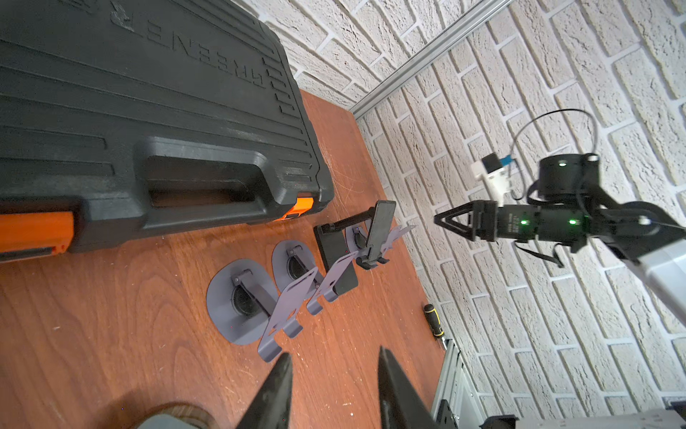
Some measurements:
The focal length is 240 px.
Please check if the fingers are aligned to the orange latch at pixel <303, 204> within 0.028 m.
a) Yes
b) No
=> b)
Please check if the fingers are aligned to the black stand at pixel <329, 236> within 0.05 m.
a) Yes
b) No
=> b)
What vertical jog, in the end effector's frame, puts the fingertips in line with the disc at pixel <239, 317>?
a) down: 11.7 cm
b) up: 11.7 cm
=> a)
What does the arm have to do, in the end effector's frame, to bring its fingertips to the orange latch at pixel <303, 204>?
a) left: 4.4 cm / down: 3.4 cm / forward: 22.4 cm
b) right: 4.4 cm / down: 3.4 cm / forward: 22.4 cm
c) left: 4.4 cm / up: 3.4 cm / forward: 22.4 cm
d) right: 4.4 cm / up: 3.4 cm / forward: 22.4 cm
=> a)
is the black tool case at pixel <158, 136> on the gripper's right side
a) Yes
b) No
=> b)
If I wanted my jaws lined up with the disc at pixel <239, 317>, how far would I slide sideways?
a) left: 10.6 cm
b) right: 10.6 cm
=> a)
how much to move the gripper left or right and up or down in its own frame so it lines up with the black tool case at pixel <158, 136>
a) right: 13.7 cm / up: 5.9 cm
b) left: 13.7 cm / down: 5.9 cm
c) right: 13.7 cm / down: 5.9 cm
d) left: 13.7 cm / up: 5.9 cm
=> d)
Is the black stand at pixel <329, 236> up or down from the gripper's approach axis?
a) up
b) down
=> b)
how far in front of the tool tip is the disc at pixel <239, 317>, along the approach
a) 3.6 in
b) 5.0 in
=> b)
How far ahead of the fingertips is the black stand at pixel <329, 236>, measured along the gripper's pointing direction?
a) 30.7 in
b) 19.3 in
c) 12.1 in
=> c)
